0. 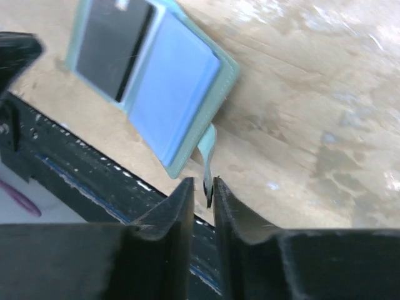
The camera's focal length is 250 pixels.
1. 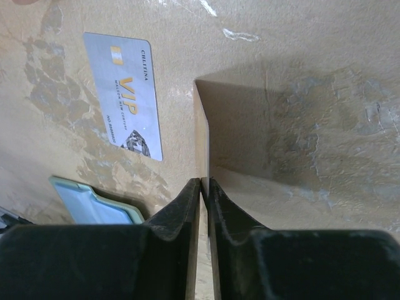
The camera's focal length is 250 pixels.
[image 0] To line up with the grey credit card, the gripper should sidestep left.
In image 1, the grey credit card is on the left.
